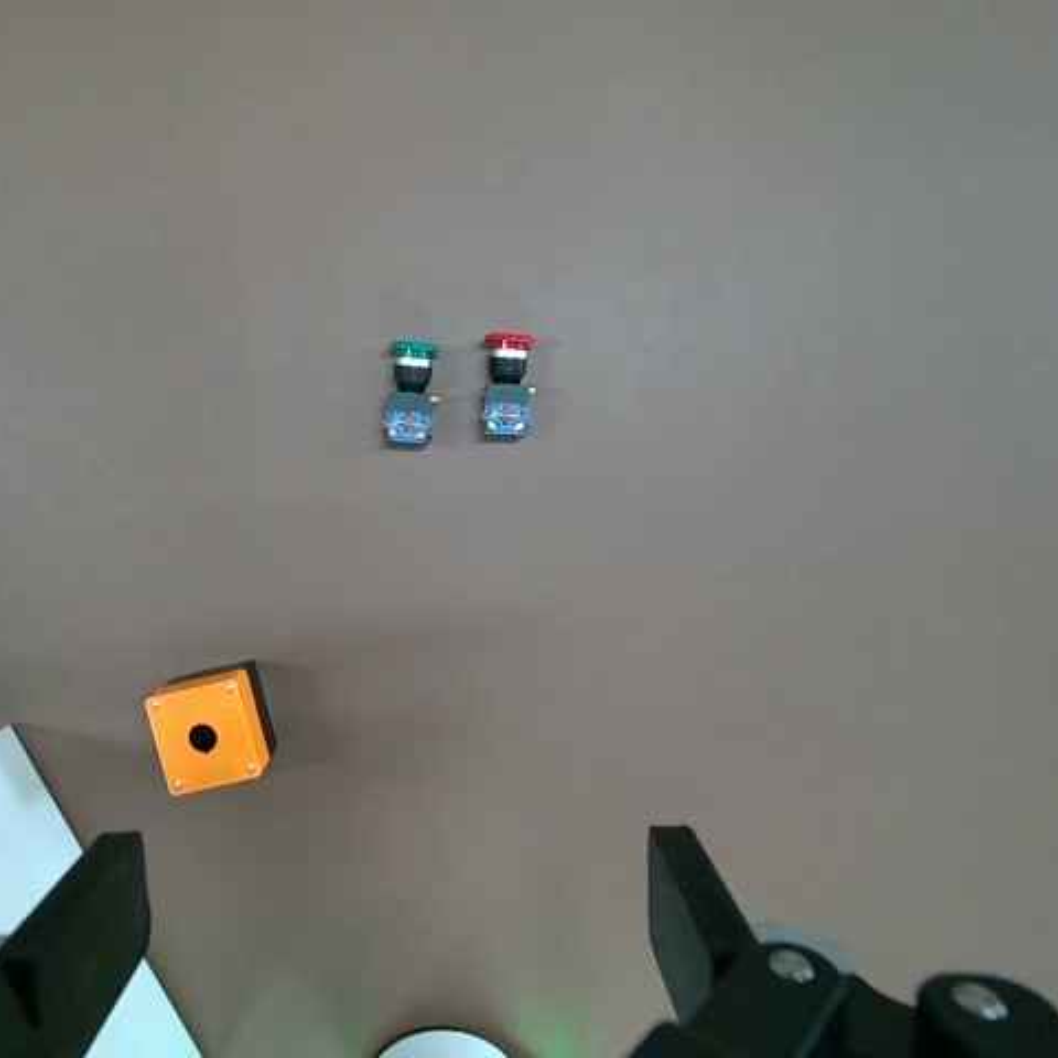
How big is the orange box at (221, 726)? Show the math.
Real span ~ 8.4 cm
Edges: (157, 743), (268, 714)
Apparent span = sqrt((268 - 157)**2 + (743 - 714)**2) = 115 px
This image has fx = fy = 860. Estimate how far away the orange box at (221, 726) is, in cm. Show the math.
Depth = focal length * real span / apparent span = 860 * 8.4 / 115 = 62.8 cm
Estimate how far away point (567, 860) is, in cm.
71.3
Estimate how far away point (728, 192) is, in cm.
65.7
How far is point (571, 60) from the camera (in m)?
0.648
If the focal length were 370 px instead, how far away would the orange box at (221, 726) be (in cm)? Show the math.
Depth = focal length * real span / apparent span = 370 * 8.4 / 115 = 27.0 cm
